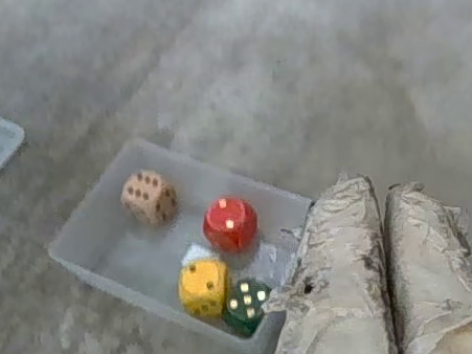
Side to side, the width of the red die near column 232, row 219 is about 6.1 centimetres.
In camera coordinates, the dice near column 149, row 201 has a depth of 80.8 centimetres.
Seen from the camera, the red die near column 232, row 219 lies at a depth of 78.0 centimetres.
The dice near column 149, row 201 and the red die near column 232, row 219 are 11.0 centimetres apart.
